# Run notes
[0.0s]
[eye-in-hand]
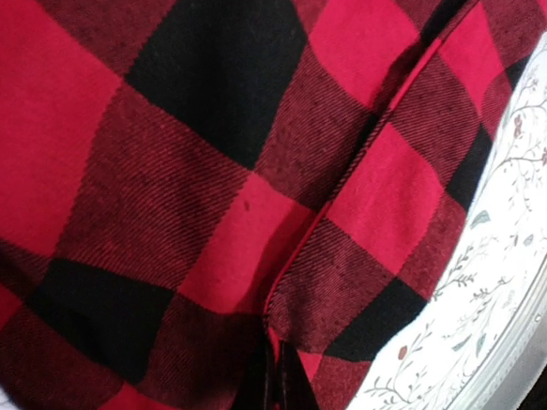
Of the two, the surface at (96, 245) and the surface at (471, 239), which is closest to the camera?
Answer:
The surface at (96, 245)
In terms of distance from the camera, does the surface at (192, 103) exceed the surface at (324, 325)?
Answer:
No
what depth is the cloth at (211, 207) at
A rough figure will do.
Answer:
80 millimetres
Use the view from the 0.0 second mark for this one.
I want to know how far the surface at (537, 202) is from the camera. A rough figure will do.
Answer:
207 millimetres
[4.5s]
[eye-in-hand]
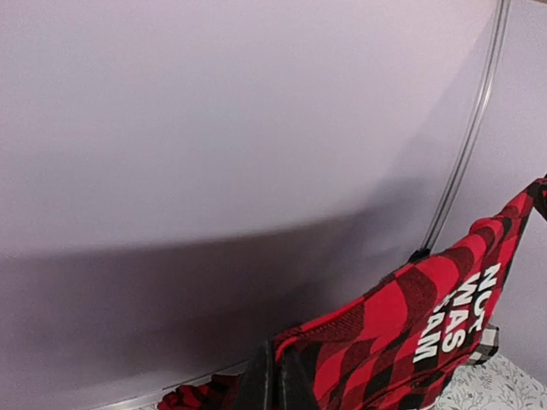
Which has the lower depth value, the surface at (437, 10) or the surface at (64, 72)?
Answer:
The surface at (64, 72)
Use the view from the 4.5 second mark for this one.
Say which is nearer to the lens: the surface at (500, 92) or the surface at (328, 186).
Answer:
The surface at (328, 186)
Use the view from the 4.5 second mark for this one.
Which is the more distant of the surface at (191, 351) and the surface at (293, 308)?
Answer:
The surface at (293, 308)
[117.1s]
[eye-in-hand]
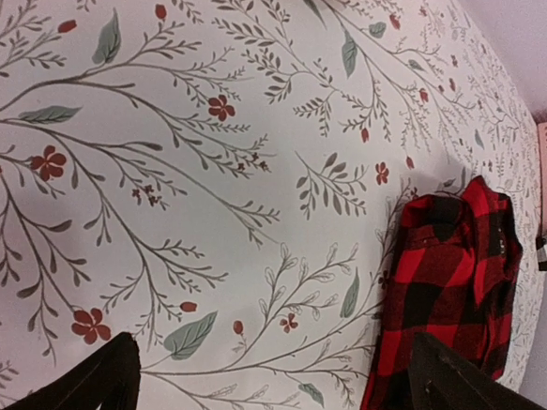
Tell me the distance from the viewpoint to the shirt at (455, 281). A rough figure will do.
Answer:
224 millimetres
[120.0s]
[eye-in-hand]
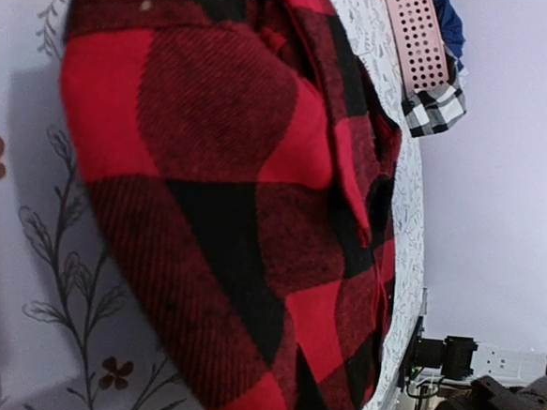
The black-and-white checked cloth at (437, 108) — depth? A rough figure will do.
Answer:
485 millimetres
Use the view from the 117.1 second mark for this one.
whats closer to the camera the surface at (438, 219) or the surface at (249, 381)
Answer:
The surface at (249, 381)
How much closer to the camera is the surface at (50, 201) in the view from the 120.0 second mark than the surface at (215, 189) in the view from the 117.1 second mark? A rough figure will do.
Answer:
83 millimetres
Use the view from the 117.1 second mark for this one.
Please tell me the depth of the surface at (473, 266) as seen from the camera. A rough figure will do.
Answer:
224 millimetres
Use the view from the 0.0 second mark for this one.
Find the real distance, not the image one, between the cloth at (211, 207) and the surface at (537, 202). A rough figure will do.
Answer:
270 millimetres
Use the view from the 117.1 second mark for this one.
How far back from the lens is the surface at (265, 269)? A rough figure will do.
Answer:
174 millimetres
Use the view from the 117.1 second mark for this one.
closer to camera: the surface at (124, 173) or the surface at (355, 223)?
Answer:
The surface at (124, 173)
